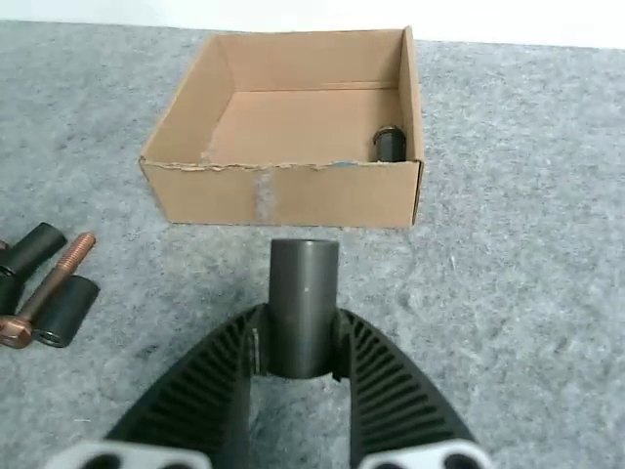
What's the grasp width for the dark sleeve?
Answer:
Maybe 0.017 m.
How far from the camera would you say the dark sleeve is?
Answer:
That's 0.106 m.
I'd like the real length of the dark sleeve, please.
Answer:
It measures roughly 0.034 m.
